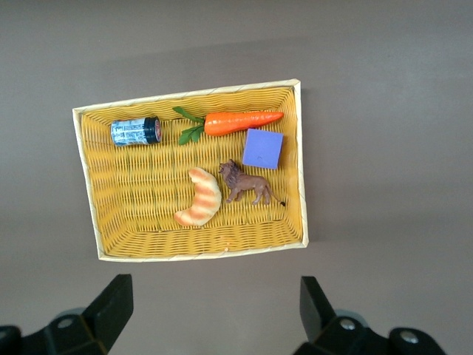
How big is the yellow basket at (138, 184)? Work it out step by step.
Actual size ~ 38.3 cm
Opposite edges: (86, 187), (301, 163)
Size in the image = sqrt((301 - 86)**2 + (187 - 163)**2) = 216 px
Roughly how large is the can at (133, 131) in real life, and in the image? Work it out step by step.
Actual size ~ 8.5 cm
Opposite edges: (111, 133), (160, 129)
Size in the image = sqrt((160 - 111)**2 + (133 - 129)**2) = 49 px
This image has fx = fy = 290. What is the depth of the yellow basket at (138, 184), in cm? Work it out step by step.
Distance from the camera = focal length * actual size / size in the image = 290 * 38.3 / 216 = 51.4 cm
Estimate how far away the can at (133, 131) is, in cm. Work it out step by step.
Distance from the camera = focal length * actual size / size in the image = 290 * 8.5 / 49 = 50.3 cm
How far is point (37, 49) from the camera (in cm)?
54.0
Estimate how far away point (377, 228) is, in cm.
56.3
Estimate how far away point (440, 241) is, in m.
0.561
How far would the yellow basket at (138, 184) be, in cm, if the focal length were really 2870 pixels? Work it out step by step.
Distance from the camera = focal length * actual size / size in the image = 2870 * 38.3 / 216 = 508.9 cm
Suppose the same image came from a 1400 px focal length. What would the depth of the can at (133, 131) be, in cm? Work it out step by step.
Distance from the camera = focal length * actual size / size in the image = 1400 * 8.5 / 49 = 242.9 cm
